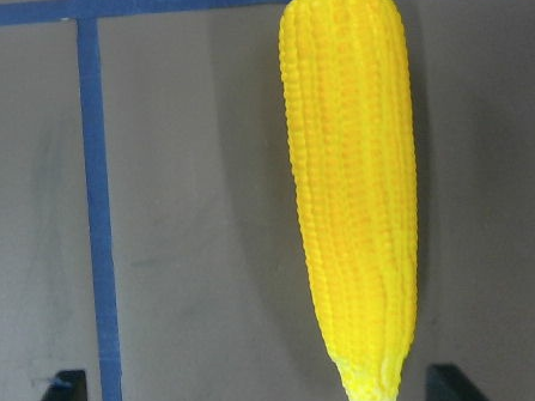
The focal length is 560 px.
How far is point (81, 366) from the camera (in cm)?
25.8
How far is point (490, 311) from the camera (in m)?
0.258
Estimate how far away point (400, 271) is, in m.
0.219
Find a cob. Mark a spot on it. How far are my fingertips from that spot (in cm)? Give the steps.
Where the fingertips would meet: at (252, 378), depth: about 16.0 cm
Cob: at (353, 202), depth: about 21.7 cm
Ahead = object depth - fingertip depth = 21.7 - 16.0 = 5.7 cm
Right of the fingertips: about 4.3 cm
Down from the fingertips: about -4.8 cm
Distance = sqrt(ahead^2 + right^2 + down^2) = sqrt(5.7^2 + 4.3^2 + (-4.8)^2) = 8.6 cm
